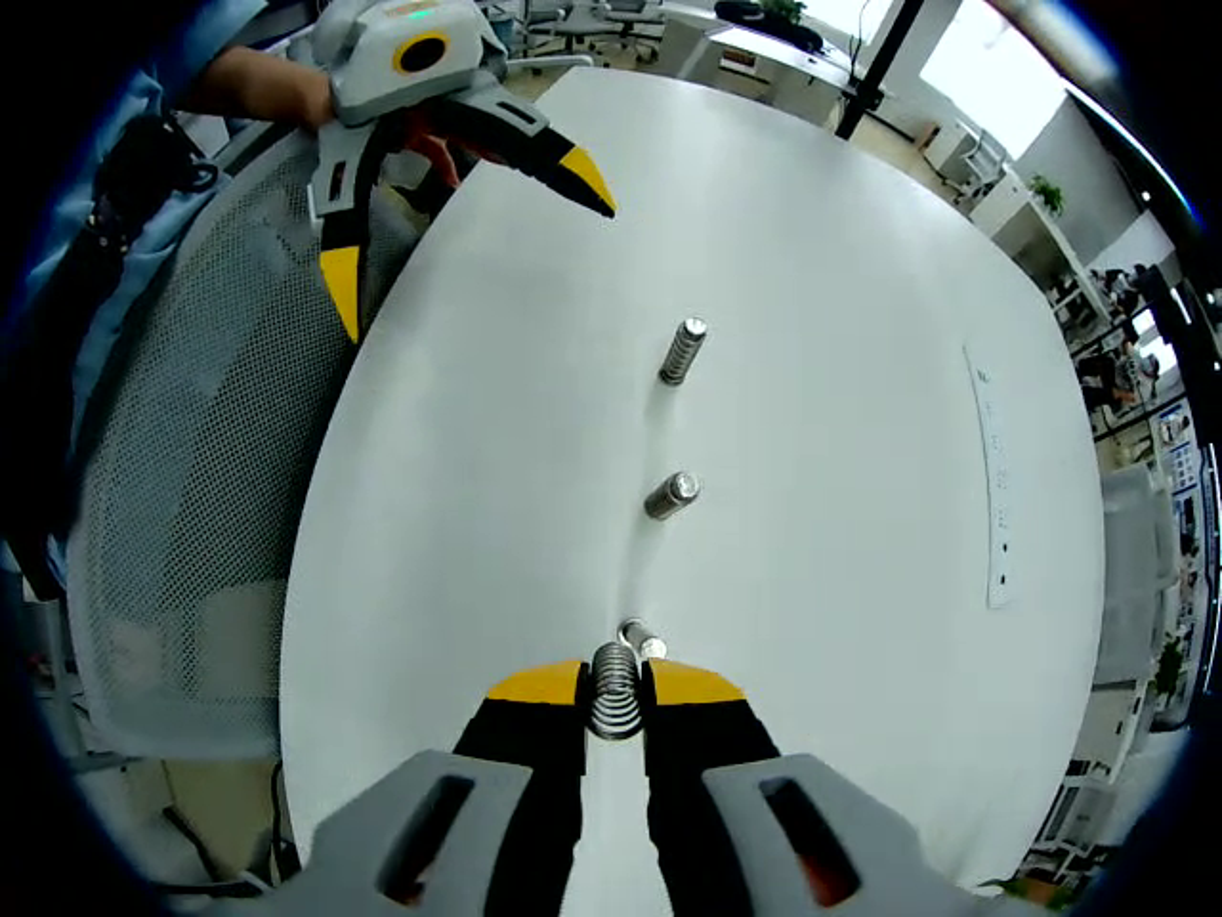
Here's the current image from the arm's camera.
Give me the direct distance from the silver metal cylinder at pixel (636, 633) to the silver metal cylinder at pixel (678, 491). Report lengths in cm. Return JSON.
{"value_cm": 7.8}

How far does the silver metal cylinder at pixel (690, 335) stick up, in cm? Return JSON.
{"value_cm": 5.8}

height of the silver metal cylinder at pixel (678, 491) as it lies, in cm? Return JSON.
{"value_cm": 5.8}

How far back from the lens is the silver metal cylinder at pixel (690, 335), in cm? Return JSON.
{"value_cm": 20.0}

